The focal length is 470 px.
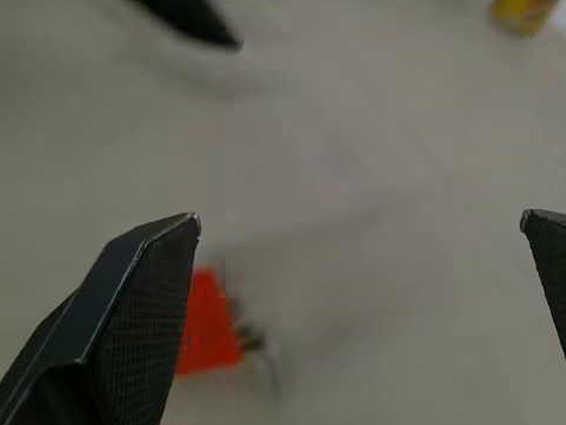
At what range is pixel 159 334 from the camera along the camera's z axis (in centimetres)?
7.9

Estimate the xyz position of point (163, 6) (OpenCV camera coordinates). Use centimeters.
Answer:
(-7.0, -12.1, 27.3)

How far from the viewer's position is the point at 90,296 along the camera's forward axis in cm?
6.7

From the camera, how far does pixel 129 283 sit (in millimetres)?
69

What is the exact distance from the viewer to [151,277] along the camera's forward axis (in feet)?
0.250

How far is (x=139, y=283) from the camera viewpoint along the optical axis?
72 millimetres

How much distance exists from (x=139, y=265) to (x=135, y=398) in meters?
0.019

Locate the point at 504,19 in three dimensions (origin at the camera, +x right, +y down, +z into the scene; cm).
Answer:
(27.8, -24.2, 57.0)

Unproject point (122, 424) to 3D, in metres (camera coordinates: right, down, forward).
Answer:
(-0.022, 0.029, 0.065)

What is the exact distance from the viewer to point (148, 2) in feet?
0.895

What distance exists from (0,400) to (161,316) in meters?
0.028

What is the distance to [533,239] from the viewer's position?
0.320ft

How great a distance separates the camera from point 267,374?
221 millimetres

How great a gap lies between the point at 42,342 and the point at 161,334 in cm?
2.2

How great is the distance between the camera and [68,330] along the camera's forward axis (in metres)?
0.062
